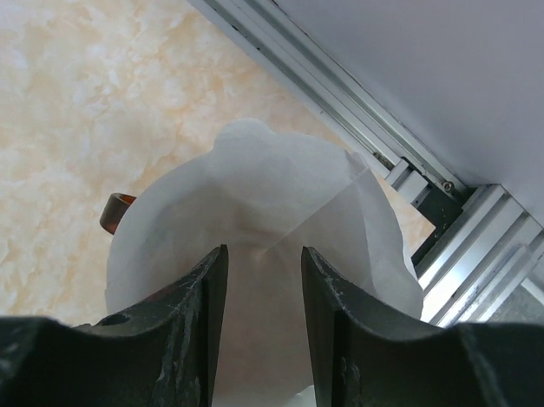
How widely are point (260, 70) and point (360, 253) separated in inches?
9.89

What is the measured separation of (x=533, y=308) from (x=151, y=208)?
1.376 ft

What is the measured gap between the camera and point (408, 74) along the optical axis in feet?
0.974

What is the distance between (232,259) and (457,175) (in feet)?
1.085

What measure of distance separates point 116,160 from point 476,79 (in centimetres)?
30.9

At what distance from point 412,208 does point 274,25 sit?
8.98 inches

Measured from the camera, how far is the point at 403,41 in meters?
0.266

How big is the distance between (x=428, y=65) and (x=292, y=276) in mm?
219

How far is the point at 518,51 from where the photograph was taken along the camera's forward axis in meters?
0.204

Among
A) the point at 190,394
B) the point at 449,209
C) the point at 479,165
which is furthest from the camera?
the point at 449,209

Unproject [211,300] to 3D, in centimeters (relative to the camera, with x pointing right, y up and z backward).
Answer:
(-1.8, -2.9, -10.1)

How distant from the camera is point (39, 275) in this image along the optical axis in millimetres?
320

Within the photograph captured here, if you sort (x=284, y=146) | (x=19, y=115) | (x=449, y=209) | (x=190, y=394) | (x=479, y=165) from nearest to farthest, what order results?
(x=190, y=394), (x=284, y=146), (x=19, y=115), (x=479, y=165), (x=449, y=209)

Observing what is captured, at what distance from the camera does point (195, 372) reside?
8.2 centimetres

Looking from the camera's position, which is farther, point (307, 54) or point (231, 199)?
point (307, 54)

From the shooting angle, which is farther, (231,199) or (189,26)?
(189,26)

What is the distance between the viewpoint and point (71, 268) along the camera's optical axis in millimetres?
322

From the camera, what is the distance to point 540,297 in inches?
14.21

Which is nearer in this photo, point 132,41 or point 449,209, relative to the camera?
point 132,41

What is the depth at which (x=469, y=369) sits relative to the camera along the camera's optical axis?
32 mm

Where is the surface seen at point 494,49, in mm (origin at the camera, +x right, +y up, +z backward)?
(142, 98, -215)

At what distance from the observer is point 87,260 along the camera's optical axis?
0.323 m

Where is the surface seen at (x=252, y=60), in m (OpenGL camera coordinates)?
(-0.018, 0.137, -0.325)
